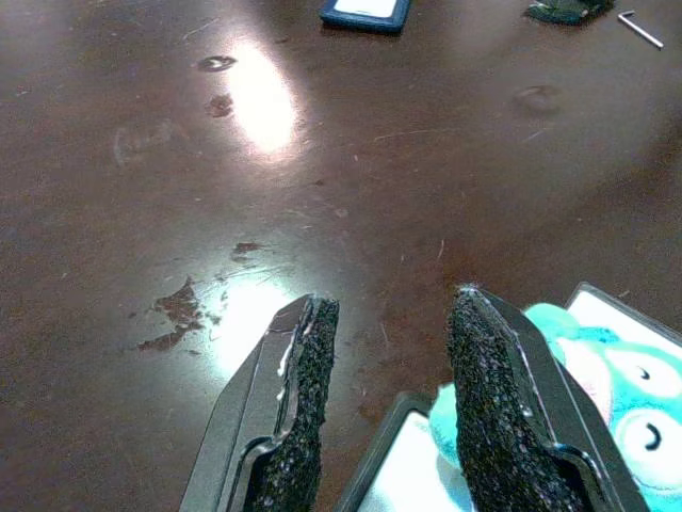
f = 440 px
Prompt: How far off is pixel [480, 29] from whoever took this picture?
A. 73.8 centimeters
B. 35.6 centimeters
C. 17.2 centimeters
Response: B

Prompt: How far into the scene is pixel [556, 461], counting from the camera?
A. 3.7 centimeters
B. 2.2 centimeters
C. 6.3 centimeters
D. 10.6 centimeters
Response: C

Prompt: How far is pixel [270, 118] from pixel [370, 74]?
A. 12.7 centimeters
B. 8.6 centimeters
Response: B

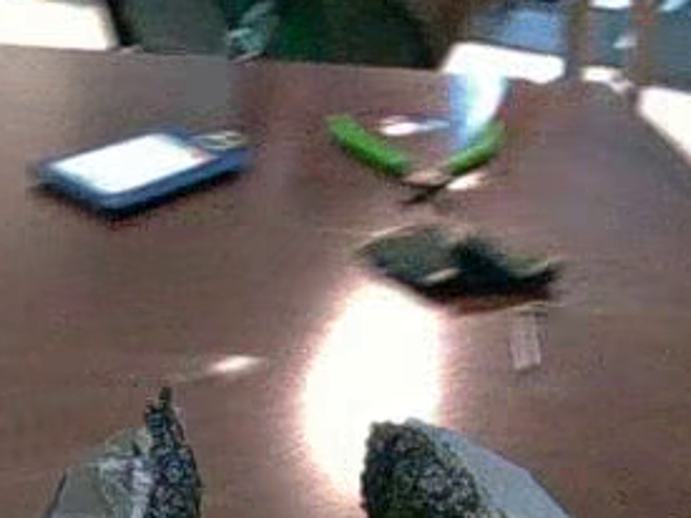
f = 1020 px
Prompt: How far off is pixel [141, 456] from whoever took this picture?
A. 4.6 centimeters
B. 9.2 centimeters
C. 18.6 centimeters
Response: B

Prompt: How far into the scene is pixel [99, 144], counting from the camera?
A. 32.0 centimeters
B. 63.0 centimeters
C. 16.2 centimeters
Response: B

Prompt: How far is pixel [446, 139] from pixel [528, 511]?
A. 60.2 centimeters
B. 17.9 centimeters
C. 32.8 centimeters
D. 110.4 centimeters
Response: A

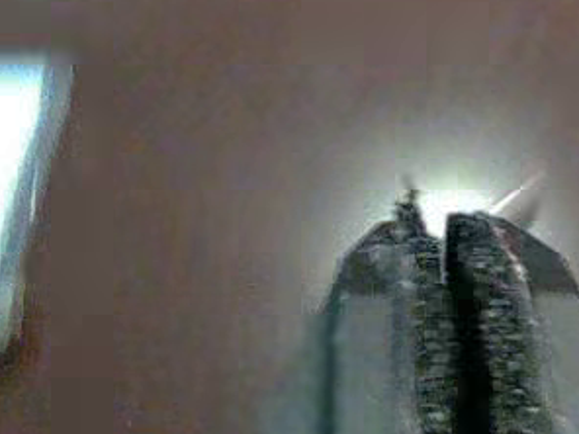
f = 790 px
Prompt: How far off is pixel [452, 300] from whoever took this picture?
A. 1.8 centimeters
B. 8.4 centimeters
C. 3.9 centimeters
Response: B

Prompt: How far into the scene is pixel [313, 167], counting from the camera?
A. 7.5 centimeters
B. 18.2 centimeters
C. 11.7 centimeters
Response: B

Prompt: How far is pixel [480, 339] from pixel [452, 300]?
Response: 0.8 centimeters.

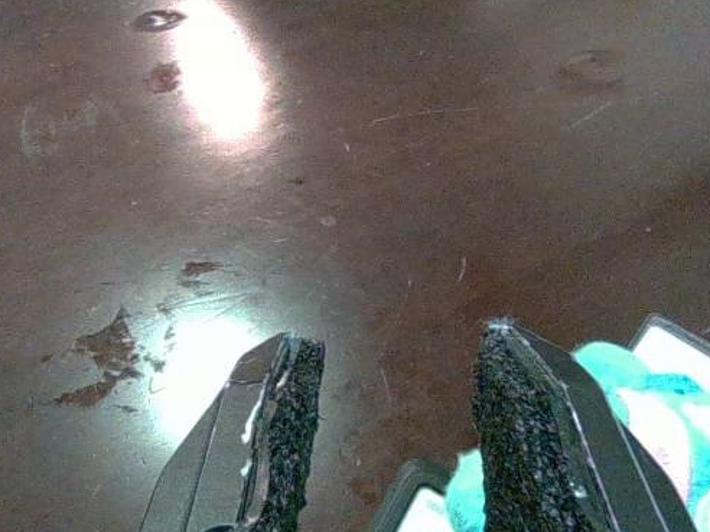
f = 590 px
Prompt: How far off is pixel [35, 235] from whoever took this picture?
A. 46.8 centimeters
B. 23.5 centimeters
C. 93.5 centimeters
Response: B

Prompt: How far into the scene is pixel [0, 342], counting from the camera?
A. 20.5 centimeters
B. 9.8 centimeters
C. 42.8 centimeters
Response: A

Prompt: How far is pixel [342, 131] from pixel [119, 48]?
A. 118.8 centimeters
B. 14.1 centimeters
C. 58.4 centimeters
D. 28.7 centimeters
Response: B

